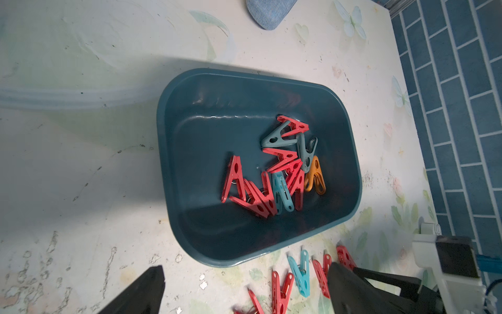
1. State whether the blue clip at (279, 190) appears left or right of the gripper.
It's right for the blue clip at (279, 190).
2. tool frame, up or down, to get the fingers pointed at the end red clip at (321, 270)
Move down.
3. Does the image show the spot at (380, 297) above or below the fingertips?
In the image, the spot at (380, 297) is below the fingertips.
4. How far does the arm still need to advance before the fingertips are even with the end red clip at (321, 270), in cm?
I'd say 10.5 centimetres.
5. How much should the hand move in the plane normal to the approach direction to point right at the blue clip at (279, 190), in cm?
Go 4.6 centimetres to the right and 4.5 centimetres down.
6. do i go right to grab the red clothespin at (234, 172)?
No.
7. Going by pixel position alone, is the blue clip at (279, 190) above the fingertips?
Yes.
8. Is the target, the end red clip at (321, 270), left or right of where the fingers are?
Right, as far as I can tell.
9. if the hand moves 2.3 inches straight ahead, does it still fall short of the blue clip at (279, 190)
Yes.
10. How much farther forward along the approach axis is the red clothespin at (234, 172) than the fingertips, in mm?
127 millimetres along the approach axis.
